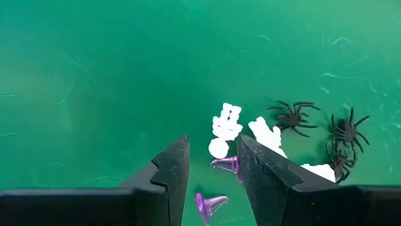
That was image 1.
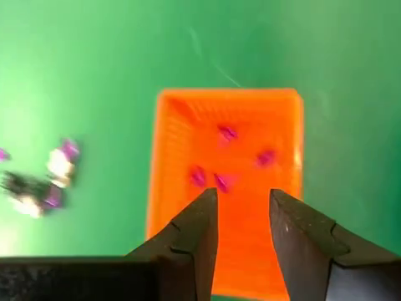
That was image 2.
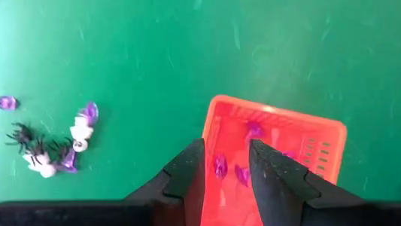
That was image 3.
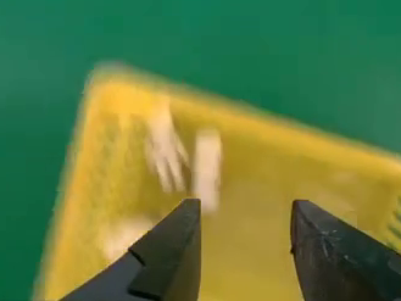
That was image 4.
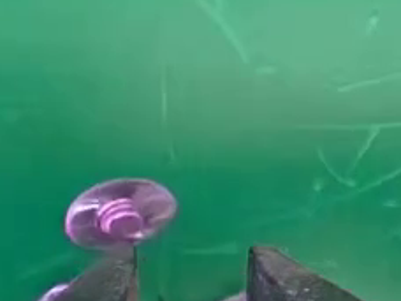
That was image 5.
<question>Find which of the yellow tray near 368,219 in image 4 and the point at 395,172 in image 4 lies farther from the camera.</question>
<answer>yellow tray near 368,219 in image 4</answer>
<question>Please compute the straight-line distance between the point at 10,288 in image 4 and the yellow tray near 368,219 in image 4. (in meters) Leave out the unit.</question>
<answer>0.189</answer>
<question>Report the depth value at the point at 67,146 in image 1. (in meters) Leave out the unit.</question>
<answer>0.130</answer>
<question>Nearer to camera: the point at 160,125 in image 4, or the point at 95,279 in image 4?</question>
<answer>point at 95,279 in image 4</answer>
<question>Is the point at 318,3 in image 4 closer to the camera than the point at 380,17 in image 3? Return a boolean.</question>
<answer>true</answer>
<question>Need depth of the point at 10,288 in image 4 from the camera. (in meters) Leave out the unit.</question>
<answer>0.213</answer>
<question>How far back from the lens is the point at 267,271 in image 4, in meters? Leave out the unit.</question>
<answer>0.200</answer>
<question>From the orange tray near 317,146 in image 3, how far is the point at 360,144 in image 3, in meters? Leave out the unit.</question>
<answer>0.061</answer>
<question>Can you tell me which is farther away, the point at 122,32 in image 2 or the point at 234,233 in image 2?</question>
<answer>point at 122,32 in image 2</answer>
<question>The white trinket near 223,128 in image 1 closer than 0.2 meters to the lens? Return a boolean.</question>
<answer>true</answer>
